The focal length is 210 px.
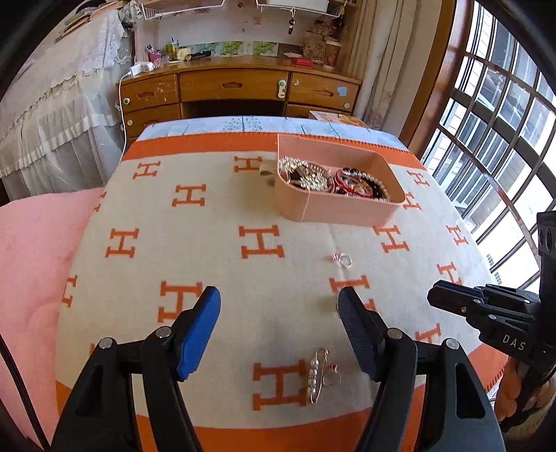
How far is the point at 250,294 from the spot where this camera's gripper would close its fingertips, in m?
0.074

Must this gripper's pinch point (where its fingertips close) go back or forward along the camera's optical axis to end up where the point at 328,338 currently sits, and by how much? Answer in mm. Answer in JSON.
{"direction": "forward", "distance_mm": 47}

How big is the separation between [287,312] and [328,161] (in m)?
0.248

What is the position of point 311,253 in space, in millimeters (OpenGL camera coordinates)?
(38, -19, -232)

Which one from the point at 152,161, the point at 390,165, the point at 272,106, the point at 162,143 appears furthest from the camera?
the point at 272,106

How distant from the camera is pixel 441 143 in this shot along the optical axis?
70.0cm

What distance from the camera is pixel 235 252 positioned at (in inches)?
8.82

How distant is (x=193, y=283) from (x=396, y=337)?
0.598ft

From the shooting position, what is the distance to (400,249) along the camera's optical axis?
0.249m

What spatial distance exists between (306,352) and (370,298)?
0.295 ft

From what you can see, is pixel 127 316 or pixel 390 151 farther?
pixel 390 151

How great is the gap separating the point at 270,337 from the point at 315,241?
119 mm

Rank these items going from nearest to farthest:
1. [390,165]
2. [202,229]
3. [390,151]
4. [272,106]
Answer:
[202,229]
[390,165]
[390,151]
[272,106]

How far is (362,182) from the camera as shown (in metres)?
0.300

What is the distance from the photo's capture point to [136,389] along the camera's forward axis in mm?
123

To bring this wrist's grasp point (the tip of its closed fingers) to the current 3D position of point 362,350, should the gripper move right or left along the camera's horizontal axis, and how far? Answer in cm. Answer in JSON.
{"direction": "right", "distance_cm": 3.6}

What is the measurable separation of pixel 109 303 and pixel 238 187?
0.220 metres

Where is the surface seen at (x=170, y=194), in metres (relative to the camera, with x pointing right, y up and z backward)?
(-0.147, 0.057, -0.266)

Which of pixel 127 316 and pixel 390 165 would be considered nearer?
pixel 127 316

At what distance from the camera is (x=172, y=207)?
25.2 cm

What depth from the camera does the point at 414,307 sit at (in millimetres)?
201

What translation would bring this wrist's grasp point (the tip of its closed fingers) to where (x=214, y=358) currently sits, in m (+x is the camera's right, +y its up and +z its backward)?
(-0.053, -0.070, -0.027)

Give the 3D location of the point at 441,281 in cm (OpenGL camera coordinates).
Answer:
(15.4, -4.3, -15.3)

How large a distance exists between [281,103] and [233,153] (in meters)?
0.715

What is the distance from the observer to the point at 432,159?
0.783 meters

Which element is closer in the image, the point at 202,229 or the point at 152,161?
the point at 202,229

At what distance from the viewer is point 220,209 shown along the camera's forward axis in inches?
10.13
